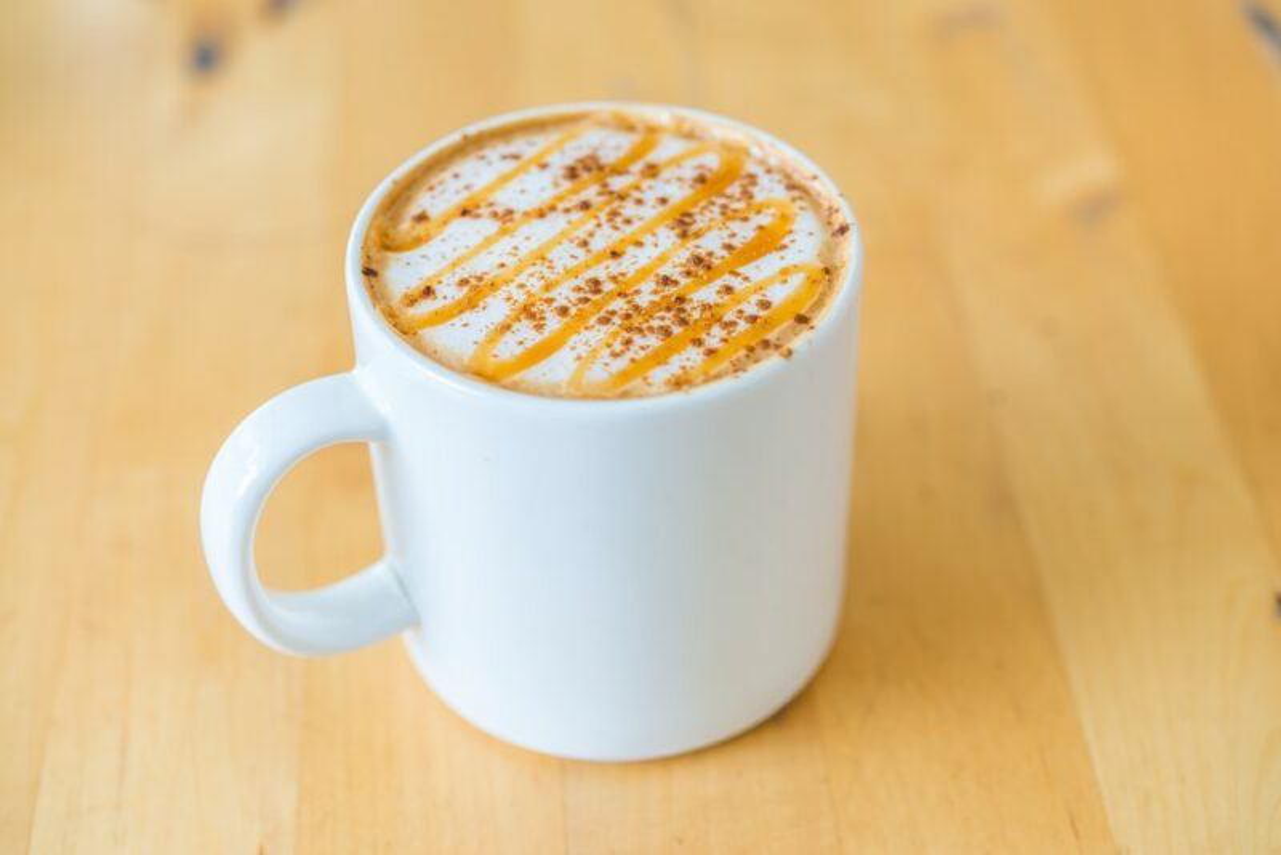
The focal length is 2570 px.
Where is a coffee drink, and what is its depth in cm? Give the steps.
Pixel: (607, 253)
Edges: (362, 263), (847, 244)
Apparent size = √((847 - 362)² + (263 - 244)²) = 485 px
Real size ≈ 8.3 cm
Distance from the camera = focal length · real size / apparent size = 2570 · 8.3 / 485 = 44.0 cm
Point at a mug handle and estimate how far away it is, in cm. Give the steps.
Pixel: (242, 509)
Edges: (281, 394), (313, 654)
Apparent size = √((313 - 281)² + (654 - 394)²) = 262 px
Real size ≈ 4.3 cm
Distance from the camera = focal length · real size / apparent size = 2570 · 4.3 / 262 = 42.2 cm
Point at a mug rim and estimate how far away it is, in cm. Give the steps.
Pixel: (606, 404)
Edges: (346, 260), (860, 279)
Apparent size = √((860 - 346)² + (279 - 260)²) = 514 px
Real size ≈ 8.4 cm
Distance from the camera = focal length · real size / apparent size = 2570 · 8.4 / 514 = 42.0 cm
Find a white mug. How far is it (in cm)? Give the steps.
Pixel: (570, 532)
Edges: (200, 508), (844, 546)
Apparent size = √((844 - 200)² + (546 - 508)²) = 645 px
Real size ≈ 10.8 cm
Distance from the camera = focal length · real size / apparent size = 2570 · 10.8 / 645 = 43.0 cm
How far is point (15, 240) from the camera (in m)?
0.583
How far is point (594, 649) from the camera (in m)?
0.439
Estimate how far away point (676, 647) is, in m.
0.441
